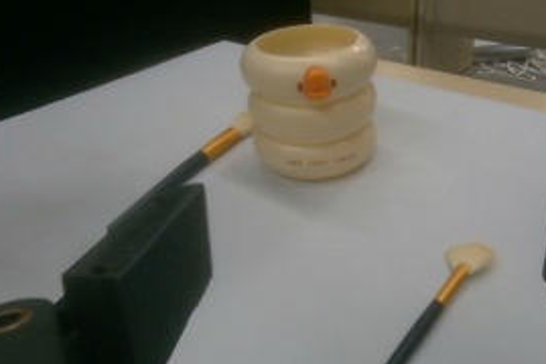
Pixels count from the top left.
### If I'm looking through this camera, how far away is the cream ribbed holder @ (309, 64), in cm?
29.4 centimeters.

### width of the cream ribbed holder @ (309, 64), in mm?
94 millimeters.

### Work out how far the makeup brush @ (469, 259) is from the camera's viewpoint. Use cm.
26.5 centimeters.

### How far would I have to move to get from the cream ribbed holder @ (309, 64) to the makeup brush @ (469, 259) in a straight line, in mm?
161 millimeters.

